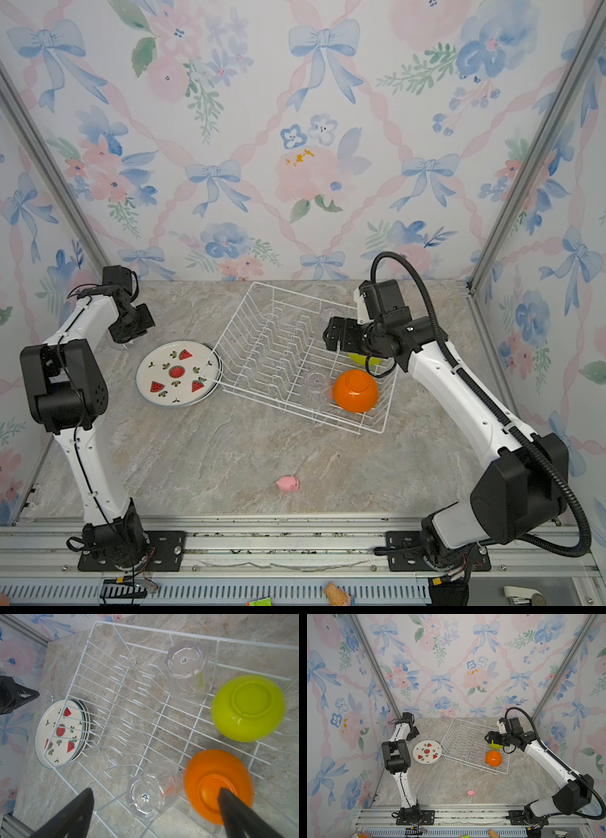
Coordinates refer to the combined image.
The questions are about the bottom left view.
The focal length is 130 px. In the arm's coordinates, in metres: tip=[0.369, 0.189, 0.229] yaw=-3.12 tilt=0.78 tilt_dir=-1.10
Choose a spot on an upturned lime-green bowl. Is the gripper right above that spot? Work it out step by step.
Upturned lime-green bowl: pixel (248, 708)
Going straight down, the gripper lands at: (189, 768)
Error right in the picture ≈ 0.094 m
Error up in the picture ≈ 0.085 m
Picture right, in the arm's axes = (cos(yaw), sin(yaw)) = (cos(-3.12), sin(-3.12)) = (-1.000, -0.022)
Picture up, in the arm's axes = (-sin(yaw), cos(yaw)) = (0.022, -1.000)
Move = error right × picture right + error up × picture up = 0.094 × (-1.000, -0.022) + 0.085 × (0.022, -1.000) = (-0.092, -0.087) m
Target = tip + move = (0.369, 0.189) + (-0.092, -0.087) = (0.277, 0.102) m
Distance to move = √((-0.092)² + (-0.087)²) = 0.127 m
Lined up (within 0.02 m)? 0.127 ≥ 0.02, so no
